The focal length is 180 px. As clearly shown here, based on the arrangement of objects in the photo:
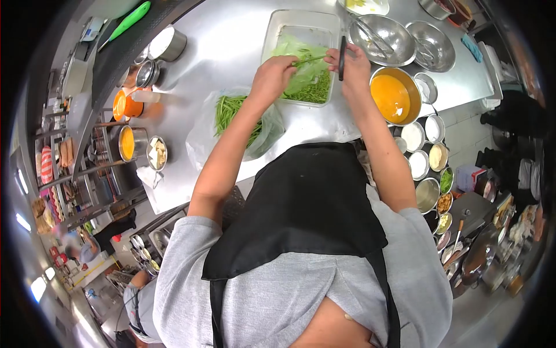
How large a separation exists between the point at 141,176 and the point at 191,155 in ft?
2.036

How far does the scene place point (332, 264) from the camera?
16.9 cm

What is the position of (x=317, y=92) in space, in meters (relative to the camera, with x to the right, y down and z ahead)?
(0.121, -0.297, 0.561)

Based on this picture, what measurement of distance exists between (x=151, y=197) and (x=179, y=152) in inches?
15.79

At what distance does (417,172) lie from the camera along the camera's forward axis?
600 mm

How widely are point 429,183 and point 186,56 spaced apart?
131.7cm

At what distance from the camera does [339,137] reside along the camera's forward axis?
60.1cm

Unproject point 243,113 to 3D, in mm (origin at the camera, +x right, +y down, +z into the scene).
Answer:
(-82, -135, 354)

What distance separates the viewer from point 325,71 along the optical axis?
548mm

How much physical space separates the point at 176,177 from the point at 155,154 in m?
0.166

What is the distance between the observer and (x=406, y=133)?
0.545 metres

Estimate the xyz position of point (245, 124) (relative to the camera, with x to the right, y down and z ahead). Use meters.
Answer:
(-0.077, -0.112, 0.357)

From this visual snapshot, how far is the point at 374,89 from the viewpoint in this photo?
1.589 feet

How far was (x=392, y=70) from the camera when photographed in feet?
1.501

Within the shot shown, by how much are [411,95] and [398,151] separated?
1.068 ft

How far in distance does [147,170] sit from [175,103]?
16.15 inches

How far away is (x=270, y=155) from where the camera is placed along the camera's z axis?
2.294 feet

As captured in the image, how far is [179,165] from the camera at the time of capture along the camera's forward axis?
0.780m
